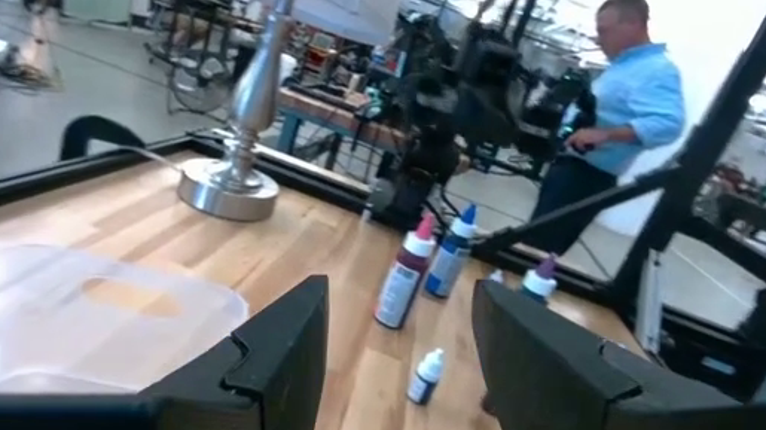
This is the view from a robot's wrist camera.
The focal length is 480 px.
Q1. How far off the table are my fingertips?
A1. 20.2 centimetres.

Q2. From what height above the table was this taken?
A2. 25.2 centimetres.

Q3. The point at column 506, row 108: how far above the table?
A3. 23.3 centimetres.

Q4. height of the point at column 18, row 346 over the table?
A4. 0.0 centimetres.

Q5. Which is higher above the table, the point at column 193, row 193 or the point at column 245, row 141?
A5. The point at column 245, row 141.

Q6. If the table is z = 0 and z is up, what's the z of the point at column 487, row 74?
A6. 26.1 centimetres.

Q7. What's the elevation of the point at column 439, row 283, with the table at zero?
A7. 1.7 centimetres.

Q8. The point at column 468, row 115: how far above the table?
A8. 21.2 centimetres.

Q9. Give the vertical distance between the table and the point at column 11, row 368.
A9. 0.0 centimetres.

